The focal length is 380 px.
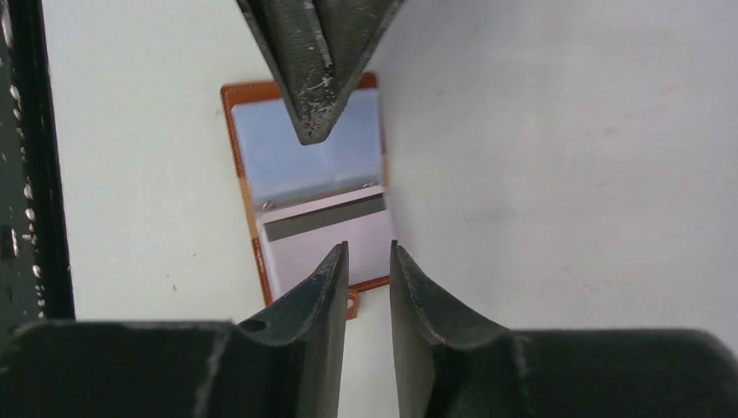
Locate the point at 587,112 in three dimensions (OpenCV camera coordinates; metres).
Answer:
(0.198, -0.088, 0.341)

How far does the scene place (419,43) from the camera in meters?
0.278

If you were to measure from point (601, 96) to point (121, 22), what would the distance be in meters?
0.381

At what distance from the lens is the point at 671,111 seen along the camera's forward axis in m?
0.378

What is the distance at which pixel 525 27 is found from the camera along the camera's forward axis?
307 mm

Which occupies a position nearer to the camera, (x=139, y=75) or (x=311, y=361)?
(x=311, y=361)

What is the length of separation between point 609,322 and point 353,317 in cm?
28.9

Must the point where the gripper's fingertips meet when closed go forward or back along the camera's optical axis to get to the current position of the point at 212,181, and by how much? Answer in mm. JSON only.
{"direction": "forward", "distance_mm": 95}

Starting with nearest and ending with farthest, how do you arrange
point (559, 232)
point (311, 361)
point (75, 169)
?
point (311, 361) → point (75, 169) → point (559, 232)

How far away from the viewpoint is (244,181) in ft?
0.802

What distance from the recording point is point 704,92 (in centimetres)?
39.1

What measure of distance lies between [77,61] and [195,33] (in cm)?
6.6

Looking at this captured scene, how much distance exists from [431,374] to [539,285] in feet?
1.065

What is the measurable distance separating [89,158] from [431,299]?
9.01 inches

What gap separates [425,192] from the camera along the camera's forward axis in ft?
0.973

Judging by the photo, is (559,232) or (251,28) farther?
(559,232)

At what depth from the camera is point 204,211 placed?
0.804 ft

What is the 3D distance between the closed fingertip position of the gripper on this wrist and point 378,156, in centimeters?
13.1

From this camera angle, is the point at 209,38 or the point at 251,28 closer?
the point at 251,28

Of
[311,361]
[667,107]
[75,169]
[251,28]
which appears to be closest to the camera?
[311,361]

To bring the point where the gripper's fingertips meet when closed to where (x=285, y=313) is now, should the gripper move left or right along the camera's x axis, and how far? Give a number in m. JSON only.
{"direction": "left", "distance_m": 0.017}

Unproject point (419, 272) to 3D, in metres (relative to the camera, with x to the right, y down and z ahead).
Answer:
(0.014, 0.018, 0.109)

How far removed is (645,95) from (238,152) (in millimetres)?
381

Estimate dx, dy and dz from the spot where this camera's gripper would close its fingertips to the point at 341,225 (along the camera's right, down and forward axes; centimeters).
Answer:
(-2.0, -0.6, 11.1)

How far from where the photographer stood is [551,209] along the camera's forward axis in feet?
1.124

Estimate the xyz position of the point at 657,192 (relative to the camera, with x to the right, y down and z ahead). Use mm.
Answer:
(298, -18, 388)

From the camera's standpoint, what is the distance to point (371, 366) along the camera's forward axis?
0.302 m
